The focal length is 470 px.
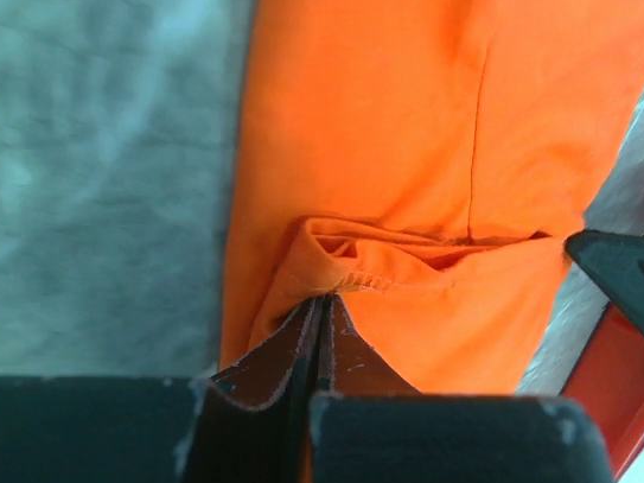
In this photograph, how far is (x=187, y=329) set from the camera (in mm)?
130

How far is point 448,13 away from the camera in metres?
0.14

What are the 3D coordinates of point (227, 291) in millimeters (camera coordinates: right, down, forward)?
(-26, 14, 131)

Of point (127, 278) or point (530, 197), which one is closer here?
point (127, 278)

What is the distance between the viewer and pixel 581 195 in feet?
0.78

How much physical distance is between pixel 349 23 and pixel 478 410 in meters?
0.11

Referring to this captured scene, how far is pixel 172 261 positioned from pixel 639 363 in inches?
16.95

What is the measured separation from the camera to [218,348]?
0.14 meters

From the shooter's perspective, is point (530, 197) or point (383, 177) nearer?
point (383, 177)

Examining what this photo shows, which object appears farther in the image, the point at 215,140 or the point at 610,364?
the point at 610,364

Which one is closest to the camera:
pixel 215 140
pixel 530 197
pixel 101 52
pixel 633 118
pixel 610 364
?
pixel 101 52

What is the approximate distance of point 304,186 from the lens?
12.9 centimetres

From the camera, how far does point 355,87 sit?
0.411 ft

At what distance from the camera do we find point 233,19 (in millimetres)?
100

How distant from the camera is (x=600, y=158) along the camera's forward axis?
0.23 meters

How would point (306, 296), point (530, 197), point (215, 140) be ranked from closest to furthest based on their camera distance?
point (215, 140), point (306, 296), point (530, 197)

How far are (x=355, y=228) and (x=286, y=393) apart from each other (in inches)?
3.18

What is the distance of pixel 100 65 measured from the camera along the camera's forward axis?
0.09m

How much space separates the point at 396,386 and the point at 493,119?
12.5 centimetres

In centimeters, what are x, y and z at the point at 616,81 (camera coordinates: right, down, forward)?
(13.8, -7.5, 21.0)

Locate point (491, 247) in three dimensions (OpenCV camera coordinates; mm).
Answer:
(74, 3, 199)

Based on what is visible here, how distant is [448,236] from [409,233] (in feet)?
0.08

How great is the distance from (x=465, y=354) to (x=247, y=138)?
169mm
